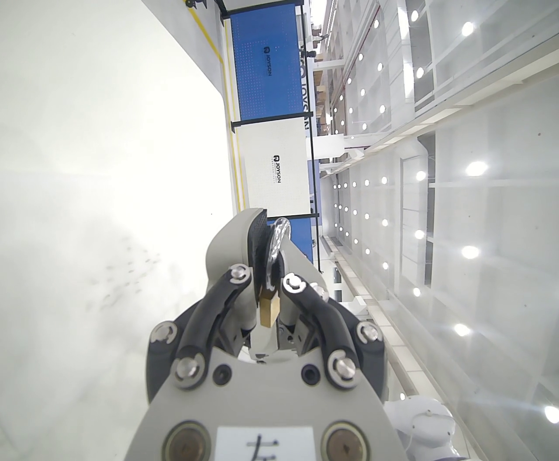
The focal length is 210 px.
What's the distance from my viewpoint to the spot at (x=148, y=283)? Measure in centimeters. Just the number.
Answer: 28
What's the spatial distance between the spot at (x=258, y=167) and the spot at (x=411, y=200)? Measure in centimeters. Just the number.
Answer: 354
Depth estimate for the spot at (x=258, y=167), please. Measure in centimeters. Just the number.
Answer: 282
